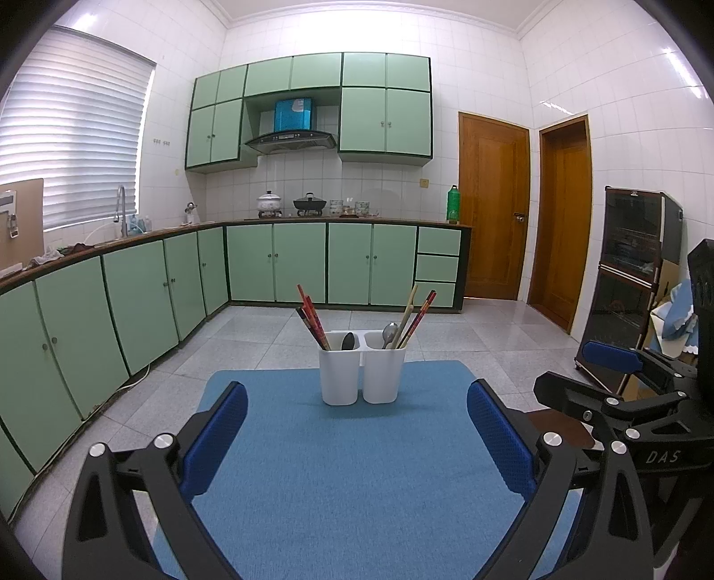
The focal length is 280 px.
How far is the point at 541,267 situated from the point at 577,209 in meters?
0.823

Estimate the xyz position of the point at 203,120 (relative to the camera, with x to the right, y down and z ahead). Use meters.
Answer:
(-1.464, -1.750, 1.872)

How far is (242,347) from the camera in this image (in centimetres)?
166.3

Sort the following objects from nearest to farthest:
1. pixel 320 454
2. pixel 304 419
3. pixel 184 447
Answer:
pixel 184 447 < pixel 320 454 < pixel 304 419

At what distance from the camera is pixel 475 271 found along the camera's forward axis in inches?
107.14

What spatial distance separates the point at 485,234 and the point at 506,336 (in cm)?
120.6

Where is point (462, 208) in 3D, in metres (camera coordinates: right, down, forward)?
(1.080, -0.964, 2.510)

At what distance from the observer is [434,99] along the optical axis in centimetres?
213.3

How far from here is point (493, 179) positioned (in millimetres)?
2388

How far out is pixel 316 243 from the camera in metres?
2.174

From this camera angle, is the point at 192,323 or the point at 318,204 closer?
the point at 192,323

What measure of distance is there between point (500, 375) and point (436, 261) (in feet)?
3.631

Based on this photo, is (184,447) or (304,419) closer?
(184,447)

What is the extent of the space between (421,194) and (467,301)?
119.1cm

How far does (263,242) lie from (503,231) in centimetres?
241.2

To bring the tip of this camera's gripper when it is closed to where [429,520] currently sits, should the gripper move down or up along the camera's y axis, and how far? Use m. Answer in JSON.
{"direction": "down", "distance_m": 0.237}

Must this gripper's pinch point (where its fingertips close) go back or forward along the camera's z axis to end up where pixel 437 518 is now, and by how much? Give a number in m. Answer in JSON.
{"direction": "forward", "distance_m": 0.124}

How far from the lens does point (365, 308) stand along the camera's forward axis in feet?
7.732

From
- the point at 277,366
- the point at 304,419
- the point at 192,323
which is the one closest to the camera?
the point at 304,419

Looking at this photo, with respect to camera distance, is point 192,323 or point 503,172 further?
point 503,172

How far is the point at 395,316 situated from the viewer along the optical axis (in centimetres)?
224.2

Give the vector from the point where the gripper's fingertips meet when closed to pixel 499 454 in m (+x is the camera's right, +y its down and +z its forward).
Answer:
(0.053, 0.021, -0.051)

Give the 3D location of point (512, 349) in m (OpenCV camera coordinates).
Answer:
(1.116, 0.328, 1.712)

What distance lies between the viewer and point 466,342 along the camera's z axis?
5.914 ft

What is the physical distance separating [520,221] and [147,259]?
10.868ft

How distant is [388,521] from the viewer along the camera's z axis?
0.841 feet

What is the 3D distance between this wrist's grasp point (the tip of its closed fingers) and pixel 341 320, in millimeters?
2026
